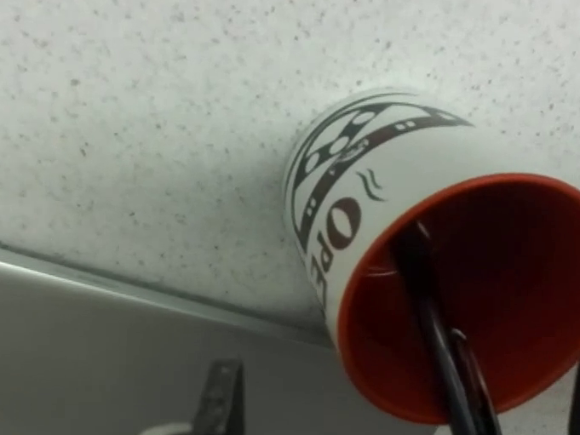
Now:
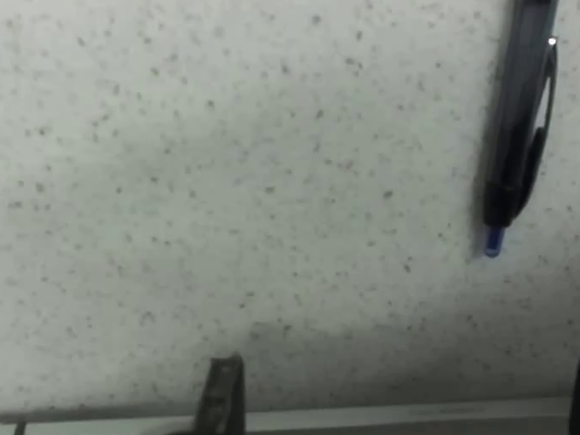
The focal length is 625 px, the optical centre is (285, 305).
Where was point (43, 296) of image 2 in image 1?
out of view
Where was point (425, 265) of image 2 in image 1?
[99, 155]
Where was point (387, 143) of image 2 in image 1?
[80, 37]
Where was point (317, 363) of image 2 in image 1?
out of view
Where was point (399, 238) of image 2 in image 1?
[80, 123]
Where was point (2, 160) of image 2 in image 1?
out of view
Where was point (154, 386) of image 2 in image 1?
out of view
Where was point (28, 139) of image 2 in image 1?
out of view
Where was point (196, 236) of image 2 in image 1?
out of view
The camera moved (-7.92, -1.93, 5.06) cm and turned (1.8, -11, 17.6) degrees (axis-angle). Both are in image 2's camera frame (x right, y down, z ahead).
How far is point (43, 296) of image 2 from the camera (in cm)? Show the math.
Match in image 1: out of view, so can't triangulate
Depth by eye: about 18.0 cm
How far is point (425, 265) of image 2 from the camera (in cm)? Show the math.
Match in image 1: (99, 155)
Lens distortion: small
With the camera's turn undone = (99, 155) rotated by (-1.8, 11, -17.6) degrees = (191, 224)
Disparity in x = 191 - 425 = -234 px
Pixels from centre = 191 - 285 = -94 px
Depth = (focal length * move right - pixels from centre * move ahead) / disparity = (625 * (-7.92) - (-94) * 5.06) / (-234) = (-4950 - (-475.64)) / (-234) = -4474.36 / (-234) = 19.1 cm
